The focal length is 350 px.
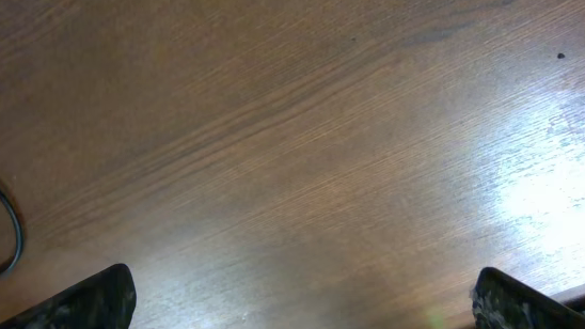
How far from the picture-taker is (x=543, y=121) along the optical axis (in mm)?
294

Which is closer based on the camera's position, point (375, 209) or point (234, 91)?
point (234, 91)

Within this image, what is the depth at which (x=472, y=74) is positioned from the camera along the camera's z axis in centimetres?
28.7

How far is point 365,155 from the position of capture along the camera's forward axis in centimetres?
32.0

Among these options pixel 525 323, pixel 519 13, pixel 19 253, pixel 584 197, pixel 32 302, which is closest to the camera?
pixel 525 323

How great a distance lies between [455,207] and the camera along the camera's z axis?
330 millimetres

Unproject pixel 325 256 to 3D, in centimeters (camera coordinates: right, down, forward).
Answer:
(3.5, 9.7, 36.4)

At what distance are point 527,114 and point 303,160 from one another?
20.2cm

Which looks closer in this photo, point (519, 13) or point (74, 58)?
point (519, 13)

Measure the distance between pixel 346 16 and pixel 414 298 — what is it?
29.6cm

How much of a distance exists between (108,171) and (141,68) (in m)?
0.113

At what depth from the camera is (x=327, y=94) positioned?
304 mm

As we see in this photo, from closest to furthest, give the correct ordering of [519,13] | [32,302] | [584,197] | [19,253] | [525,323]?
[525,323], [519,13], [584,197], [19,253], [32,302]

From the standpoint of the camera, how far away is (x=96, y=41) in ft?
1.012

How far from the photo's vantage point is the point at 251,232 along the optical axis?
362 mm

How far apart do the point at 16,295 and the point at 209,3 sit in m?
0.417

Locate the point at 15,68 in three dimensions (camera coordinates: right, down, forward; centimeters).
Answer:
(-25.6, -8.8, 32.5)

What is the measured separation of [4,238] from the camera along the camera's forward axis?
397mm

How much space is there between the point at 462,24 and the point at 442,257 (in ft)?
0.736

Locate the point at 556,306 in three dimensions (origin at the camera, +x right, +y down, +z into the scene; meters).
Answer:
(0.055, 0.029, 0.069)

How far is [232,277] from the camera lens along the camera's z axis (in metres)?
0.385

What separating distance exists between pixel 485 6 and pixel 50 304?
0.321 metres
